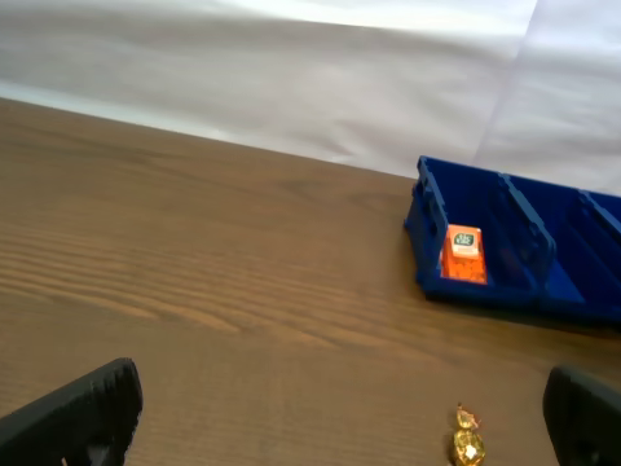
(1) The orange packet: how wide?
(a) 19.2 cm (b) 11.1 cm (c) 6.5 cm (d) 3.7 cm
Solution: d
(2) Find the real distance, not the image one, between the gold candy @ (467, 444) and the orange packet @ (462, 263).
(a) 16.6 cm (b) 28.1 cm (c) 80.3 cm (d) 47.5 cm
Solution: a
